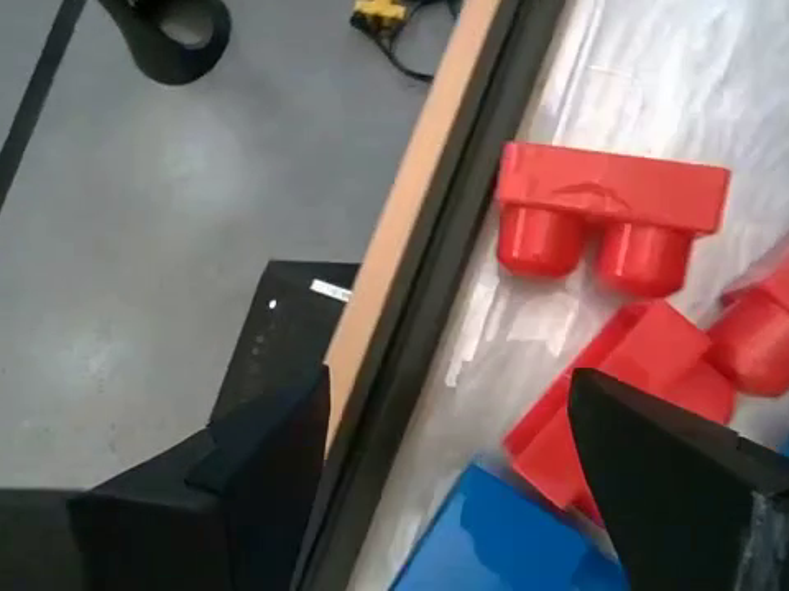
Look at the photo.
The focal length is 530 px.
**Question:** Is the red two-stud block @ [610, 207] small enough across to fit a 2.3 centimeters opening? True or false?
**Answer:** False.

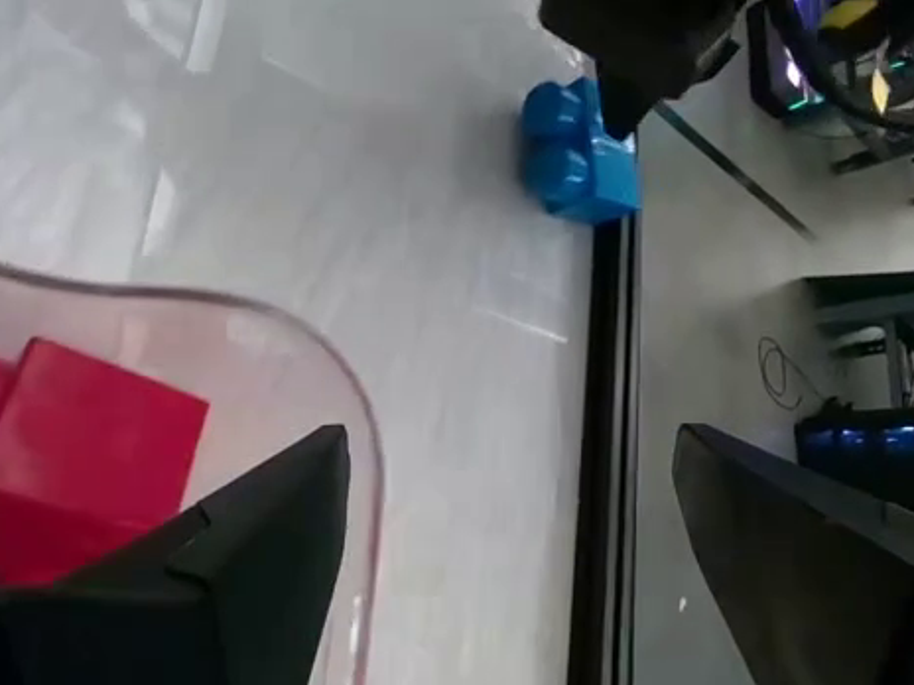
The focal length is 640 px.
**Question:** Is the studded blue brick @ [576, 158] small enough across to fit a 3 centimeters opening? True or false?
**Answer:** False.

